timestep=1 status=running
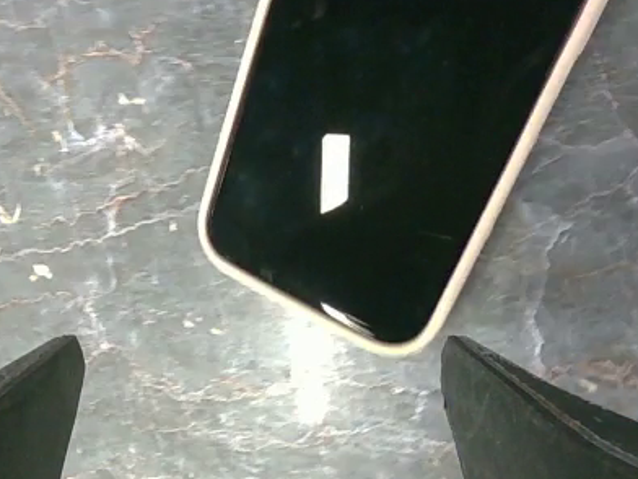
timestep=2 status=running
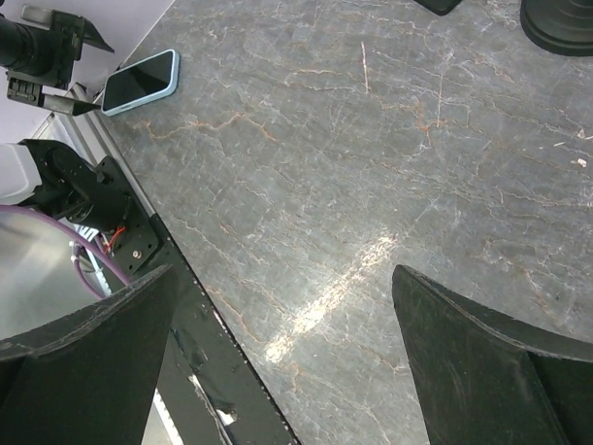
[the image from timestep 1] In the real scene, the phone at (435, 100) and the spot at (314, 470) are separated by 12.1 cm, point to point.
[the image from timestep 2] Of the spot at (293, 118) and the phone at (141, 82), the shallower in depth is the spot at (293, 118).
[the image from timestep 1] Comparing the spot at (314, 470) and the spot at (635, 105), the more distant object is the spot at (314, 470).
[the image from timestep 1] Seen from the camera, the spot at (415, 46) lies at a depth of 15.4 cm.
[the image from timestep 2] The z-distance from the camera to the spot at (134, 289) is 11.5 cm.
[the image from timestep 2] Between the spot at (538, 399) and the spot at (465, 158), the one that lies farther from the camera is the spot at (465, 158).
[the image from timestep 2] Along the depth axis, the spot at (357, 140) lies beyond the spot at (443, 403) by 30.7 cm.
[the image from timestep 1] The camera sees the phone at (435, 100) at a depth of 15.5 cm.
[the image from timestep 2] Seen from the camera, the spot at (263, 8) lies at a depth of 52.1 cm.
